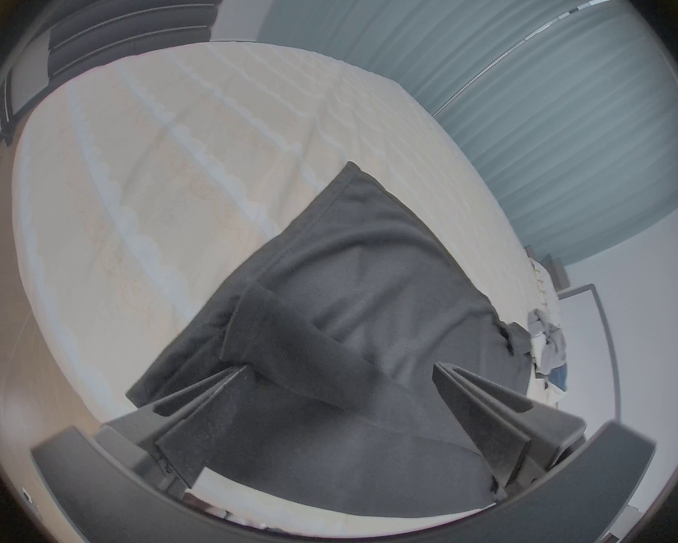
(1) Estimate depth: point (276, 254). (in cm) Round it.
Solution: 13
(2) Which lies at the greater depth: point (376, 307) or point (199, 365)?
Solution: point (376, 307)
(3) Point (199, 202) and point (413, 336): which of them is farther from the lens?
Solution: point (413, 336)
